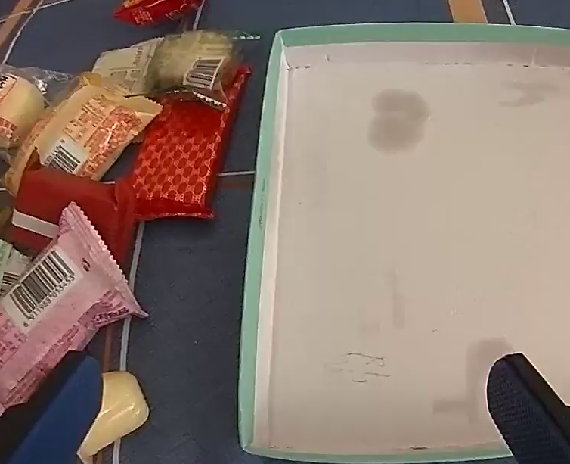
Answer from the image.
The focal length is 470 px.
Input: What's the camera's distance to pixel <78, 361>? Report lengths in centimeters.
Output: The estimated depth of pixel <78, 361> from the camera is 9.4cm.
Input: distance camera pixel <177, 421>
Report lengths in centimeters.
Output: Looking through the camera, pixel <177, 421> is about 19.9cm away.
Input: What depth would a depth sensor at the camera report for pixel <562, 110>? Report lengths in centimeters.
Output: Pixel <562, 110> appears at a camera distance of 24.1cm.
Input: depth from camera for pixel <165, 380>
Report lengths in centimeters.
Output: By my estimate, pixel <165, 380> is 21.0cm from the camera.
